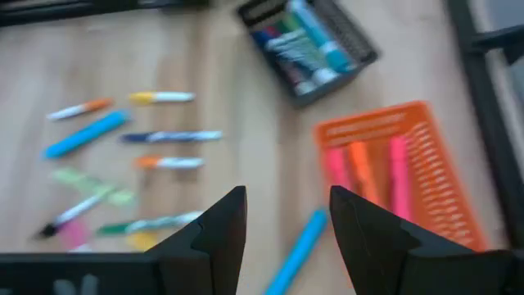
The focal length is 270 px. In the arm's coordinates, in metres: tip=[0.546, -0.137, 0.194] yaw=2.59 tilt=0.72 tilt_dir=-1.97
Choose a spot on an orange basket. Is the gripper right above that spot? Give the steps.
Orange basket: pixel (440, 213)
Where the gripper would land: (296, 225)
Error right in the picture ≈ 0.139 m
Error up in the picture ≈ 0.009 m
Picture right, in the arm's axes = (cos(yaw), sin(yaw)) = (cos(2.59), sin(2.59)) = (-0.852, 0.524)
Picture up, in the arm's axes = (-sin(yaw), cos(yaw)) = (-0.524, -0.852)
Move = error right * picture right + error up * picture up = 0.139 * (-0.852, 0.524) + 0.009 * (-0.524, -0.852) = (-0.123, 0.065) m
Goal = tip + move = (0.546, -0.137) + (-0.123, 0.065) = (0.423, -0.072) m
Distance to move = sqrt((-0.123)^2 + 0.065^2) = 0.139 m
Lined up (within 0.02 m)? 0.139 >= 0.02, so no
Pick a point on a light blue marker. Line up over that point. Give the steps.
Light blue marker: pixel (315, 225)
Where the gripper would land: (296, 225)
Error right in the picture ≈ 0.021 m
Error up in the picture ≈ -0.001 m
Picture right, in the arm's axes = (cos(yaw), sin(yaw)) = (cos(2.59), sin(2.59)) = (-0.852, 0.524)
Picture up, in the arm's axes = (-sin(yaw), cos(yaw)) = (-0.524, -0.852)
Move = error right * picture right + error up * picture up = 0.021 * (-0.852, 0.524) + (-0.001) * (-0.524, -0.852) = (-0.017, 0.012) m
Goal = tip + move = (0.546, -0.137) + (-0.017, 0.012) = (0.529, -0.125) m
Distance to move = sqrt((-0.017)^2 + 0.012^2) = 0.021 m
Lined up to begin with (within 0.02 m)? 0.021 >= 0.02, so no
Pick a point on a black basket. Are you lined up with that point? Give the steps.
Black basket: pixel (260, 12)
Where the gripper would land: (296, 225)
Error right in the picture ≈ -0.035 m
Error up in the picture ≈ 0.264 m
Picture right, in the arm's axes = (cos(yaw), sin(yaw)) = (cos(2.59), sin(2.59)) = (-0.852, 0.524)
Picture up, in the arm's axes = (-sin(yaw), cos(yaw)) = (-0.524, -0.852)
Move = error right * picture right + error up * picture up = -0.035 * (-0.852, 0.524) + 0.264 * (-0.524, -0.852) = (-0.109, -0.243) m
Goal = tip + move = (0.546, -0.137) + (-0.109, -0.243) = (0.437, -0.380) m
Distance to move = sqrt((-0.109)^2 + (-0.243)^2) = 0.266 m
Lined up (within 0.02 m)? 0.266 >= 0.02, so no
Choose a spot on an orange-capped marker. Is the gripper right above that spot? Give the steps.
Orange-capped marker: pixel (95, 105)
Where the gripper would land: (296, 225)
Error right in the picture ≈ -0.275 m
Error up in the picture ≈ 0.162 m
Picture right, in the arm's axes = (cos(yaw), sin(yaw)) = (cos(2.59), sin(2.59)) = (-0.852, 0.524)
Picture up, in the arm's axes = (-sin(yaw), cos(yaw)) = (-0.524, -0.852)
Move = error right * picture right + error up * picture up = -0.275 * (-0.852, 0.524) + 0.162 * (-0.524, -0.852) = (0.149, -0.282) m
Goal = tip + move = (0.546, -0.137) + (0.149, -0.282) = (0.695, -0.419) m
Distance to move = sqrt(0.149^2 + (-0.282)^2) = 0.319 m
Lined up (within 0.02 m)? 0.319 >= 0.02, so no
